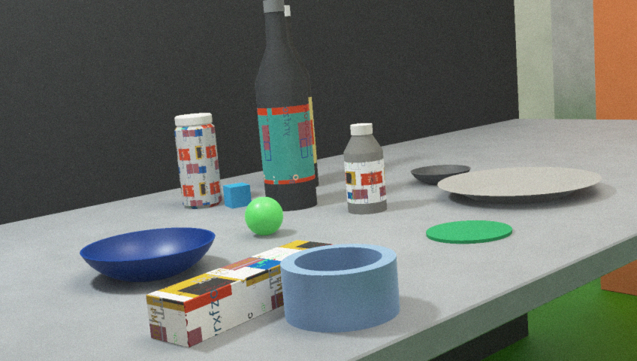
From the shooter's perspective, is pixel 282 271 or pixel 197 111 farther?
pixel 197 111

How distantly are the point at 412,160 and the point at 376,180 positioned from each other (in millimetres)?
472

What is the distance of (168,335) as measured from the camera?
0.651m

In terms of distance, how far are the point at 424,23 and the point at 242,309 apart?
1.311 meters

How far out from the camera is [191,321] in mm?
639

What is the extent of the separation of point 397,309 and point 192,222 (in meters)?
0.521

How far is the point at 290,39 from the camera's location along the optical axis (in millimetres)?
1304

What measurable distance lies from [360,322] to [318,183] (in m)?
0.709

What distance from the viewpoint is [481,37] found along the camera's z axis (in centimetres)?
201.1

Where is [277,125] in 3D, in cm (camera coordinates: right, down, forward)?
(-5.8, -7.9, 113.3)

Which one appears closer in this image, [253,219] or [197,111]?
[253,219]

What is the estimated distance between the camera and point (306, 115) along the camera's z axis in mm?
1149

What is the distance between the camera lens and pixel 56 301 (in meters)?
0.800

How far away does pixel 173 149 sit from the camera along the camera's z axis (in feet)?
4.704

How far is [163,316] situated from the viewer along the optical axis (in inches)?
25.64

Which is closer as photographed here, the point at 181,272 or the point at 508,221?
the point at 181,272

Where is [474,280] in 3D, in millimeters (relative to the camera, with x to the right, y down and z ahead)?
(147, 94, 750)
